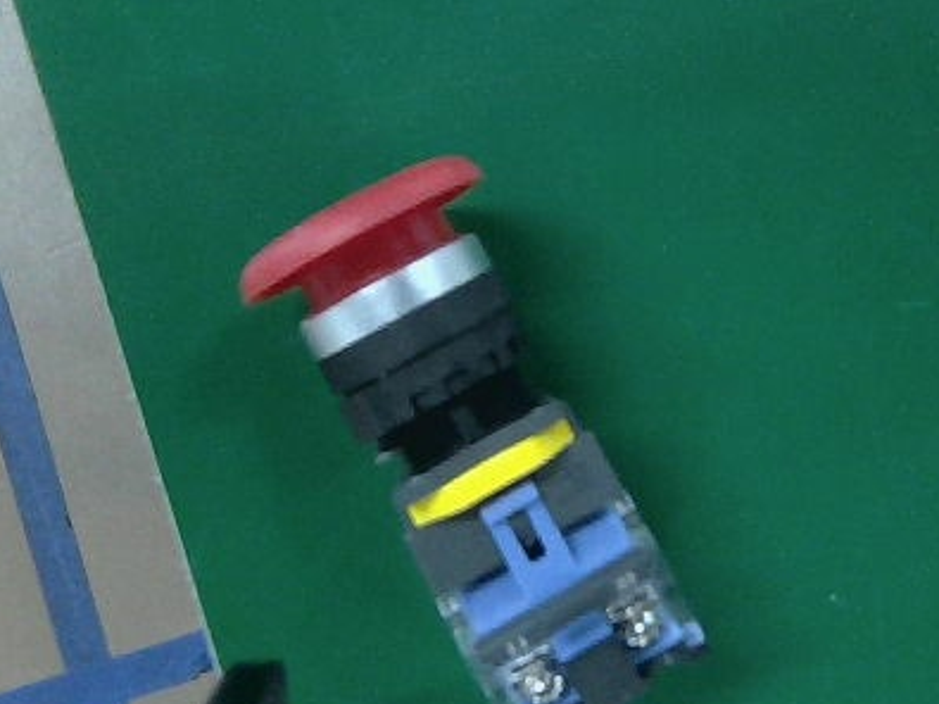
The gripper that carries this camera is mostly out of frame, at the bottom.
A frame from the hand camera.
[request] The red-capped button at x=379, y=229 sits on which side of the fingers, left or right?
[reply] Left.
